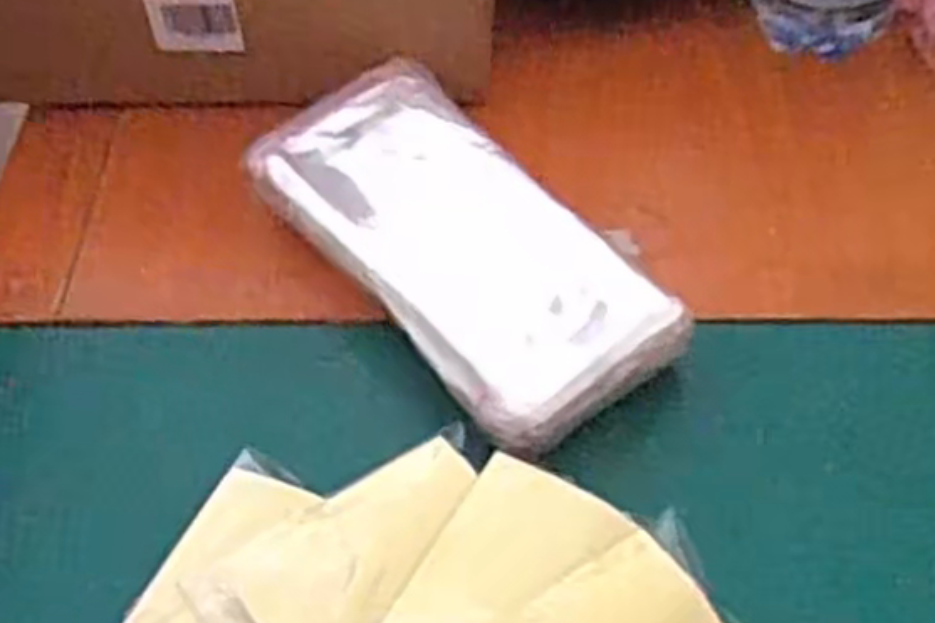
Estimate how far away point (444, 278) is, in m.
0.46
